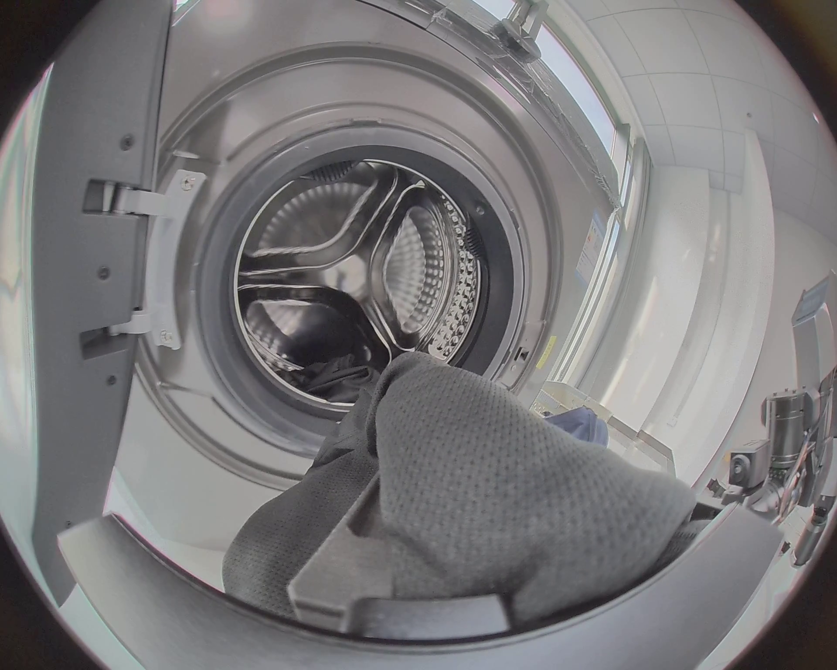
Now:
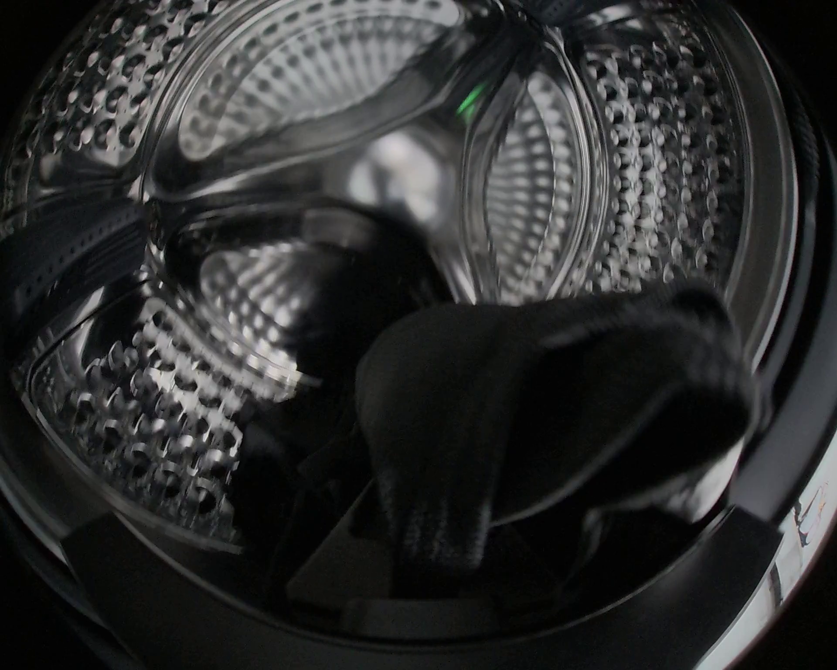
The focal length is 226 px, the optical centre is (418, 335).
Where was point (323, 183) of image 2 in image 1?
[313, 279]
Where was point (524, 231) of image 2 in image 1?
[403, 290]
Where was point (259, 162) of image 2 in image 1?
[283, 266]
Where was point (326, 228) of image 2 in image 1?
[312, 296]
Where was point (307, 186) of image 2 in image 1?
[306, 278]
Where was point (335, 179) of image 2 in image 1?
[318, 278]
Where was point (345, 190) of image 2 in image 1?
[323, 283]
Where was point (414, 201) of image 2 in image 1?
[349, 284]
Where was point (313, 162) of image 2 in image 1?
[309, 270]
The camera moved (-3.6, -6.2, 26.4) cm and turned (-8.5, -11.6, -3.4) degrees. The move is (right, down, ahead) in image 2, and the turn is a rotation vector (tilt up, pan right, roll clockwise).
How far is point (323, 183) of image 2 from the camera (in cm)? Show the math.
Match in image 1: (313, 279)
Lens distortion: too large to triangulate
Estimated depth: about 14.4 cm
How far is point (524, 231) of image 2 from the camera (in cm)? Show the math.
Match in image 1: (403, 290)
Lens distortion: too large to triangulate
Estimated depth: about 21.3 cm
